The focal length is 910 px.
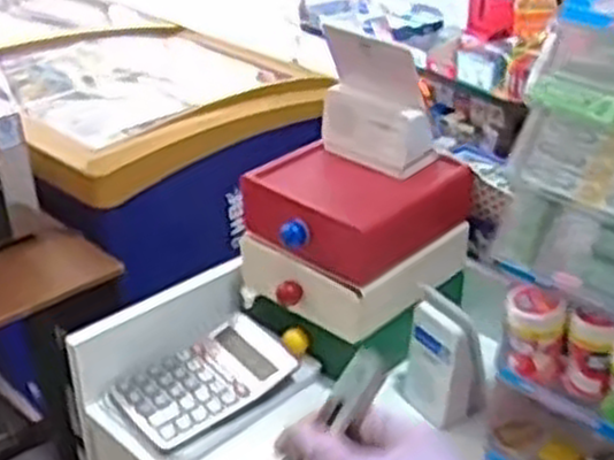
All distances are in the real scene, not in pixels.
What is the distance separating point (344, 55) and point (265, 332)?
328mm

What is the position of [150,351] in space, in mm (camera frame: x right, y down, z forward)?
(-179, 139, 1056)

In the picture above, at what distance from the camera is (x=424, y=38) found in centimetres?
277.9

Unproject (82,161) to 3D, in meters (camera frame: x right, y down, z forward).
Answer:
(-0.348, -0.106, 1.448)

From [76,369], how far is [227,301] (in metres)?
0.19

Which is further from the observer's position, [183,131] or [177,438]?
[183,131]

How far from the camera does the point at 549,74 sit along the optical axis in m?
0.72

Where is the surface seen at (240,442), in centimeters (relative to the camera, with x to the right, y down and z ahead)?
(-6.9, 22.2, 95.7)

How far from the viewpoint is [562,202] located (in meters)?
0.73

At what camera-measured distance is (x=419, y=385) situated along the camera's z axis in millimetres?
973

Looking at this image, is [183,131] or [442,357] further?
[183,131]

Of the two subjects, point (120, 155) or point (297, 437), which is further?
point (120, 155)

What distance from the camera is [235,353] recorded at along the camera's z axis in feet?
3.43

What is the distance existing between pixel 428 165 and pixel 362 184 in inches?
3.04

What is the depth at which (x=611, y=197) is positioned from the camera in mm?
698

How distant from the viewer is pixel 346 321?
0.99 metres

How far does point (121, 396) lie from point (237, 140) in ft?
1.80

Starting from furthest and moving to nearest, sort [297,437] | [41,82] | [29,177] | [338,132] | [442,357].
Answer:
1. [41,82]
2. [29,177]
3. [338,132]
4. [442,357]
5. [297,437]

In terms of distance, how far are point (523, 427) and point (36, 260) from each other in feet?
2.83

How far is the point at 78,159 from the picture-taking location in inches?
57.15

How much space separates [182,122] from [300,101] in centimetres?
19.8

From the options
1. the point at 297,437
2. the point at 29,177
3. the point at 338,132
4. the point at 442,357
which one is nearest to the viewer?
the point at 297,437

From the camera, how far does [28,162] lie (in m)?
1.43
